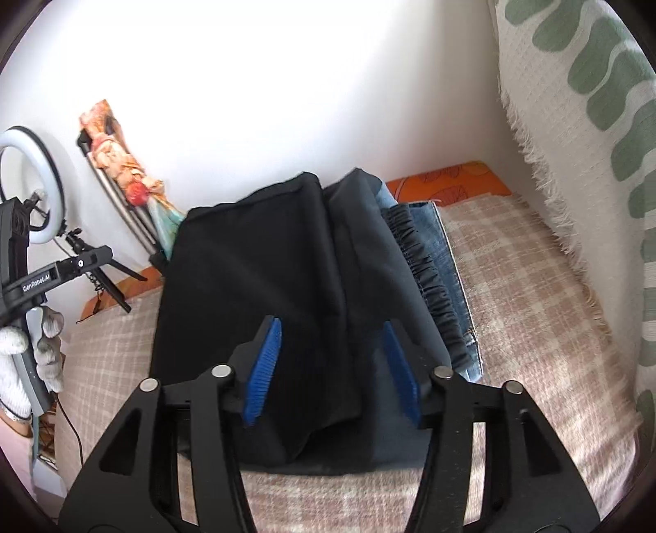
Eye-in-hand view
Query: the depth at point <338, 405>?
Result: About 10.7 cm
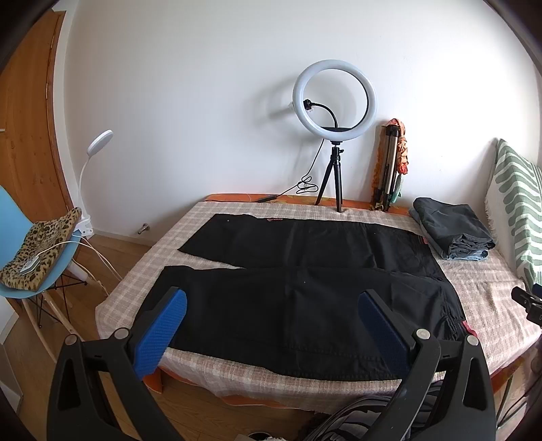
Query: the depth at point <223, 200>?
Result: About 76.7 cm
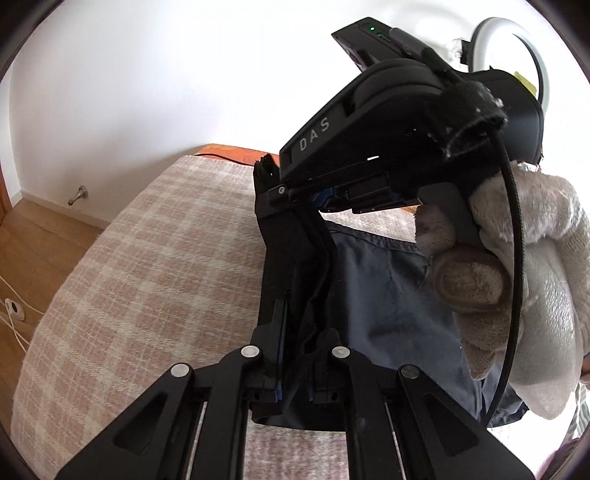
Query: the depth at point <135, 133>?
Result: About 36.9 cm
